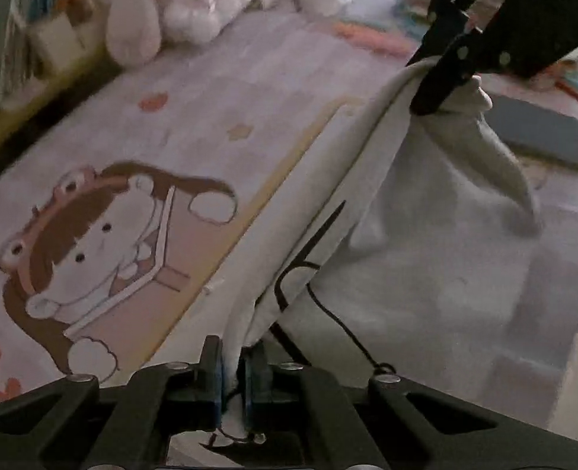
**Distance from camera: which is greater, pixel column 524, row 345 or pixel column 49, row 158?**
Pixel column 49, row 158.

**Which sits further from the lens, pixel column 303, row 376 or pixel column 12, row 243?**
Pixel column 12, row 243.

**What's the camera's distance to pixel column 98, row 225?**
0.364 metres.

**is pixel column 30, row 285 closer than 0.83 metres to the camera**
Yes.

